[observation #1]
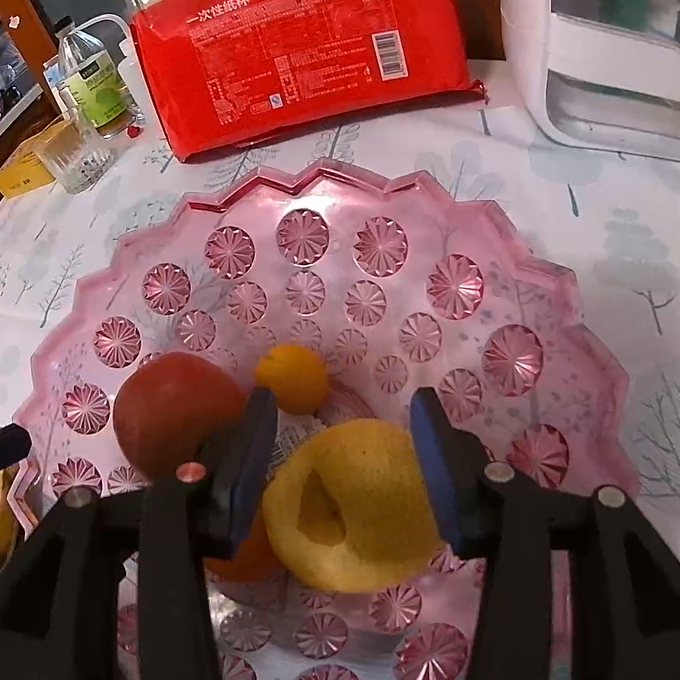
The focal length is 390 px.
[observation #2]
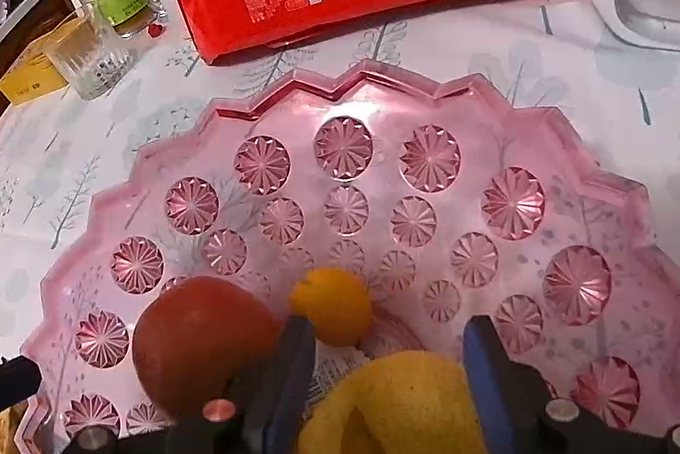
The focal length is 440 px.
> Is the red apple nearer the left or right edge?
left
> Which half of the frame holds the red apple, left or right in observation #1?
left
